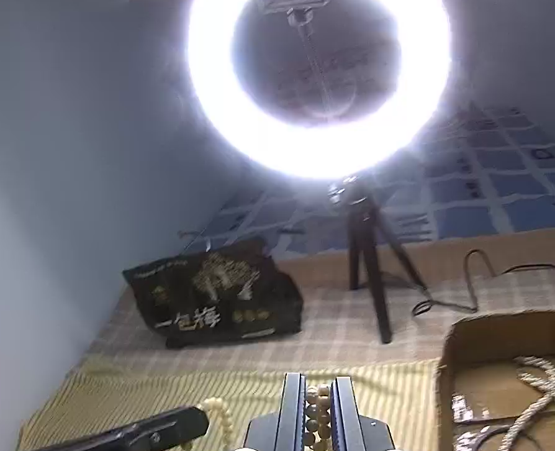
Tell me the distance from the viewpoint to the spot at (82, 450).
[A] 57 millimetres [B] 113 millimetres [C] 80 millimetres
B
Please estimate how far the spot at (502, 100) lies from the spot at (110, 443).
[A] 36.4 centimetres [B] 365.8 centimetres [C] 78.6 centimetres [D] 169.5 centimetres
D
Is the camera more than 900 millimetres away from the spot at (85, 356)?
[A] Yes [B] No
B
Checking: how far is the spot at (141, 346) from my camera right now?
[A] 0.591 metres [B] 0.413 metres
A
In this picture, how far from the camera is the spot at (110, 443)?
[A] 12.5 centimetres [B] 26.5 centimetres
A
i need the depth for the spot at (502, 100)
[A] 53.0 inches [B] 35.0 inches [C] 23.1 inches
A
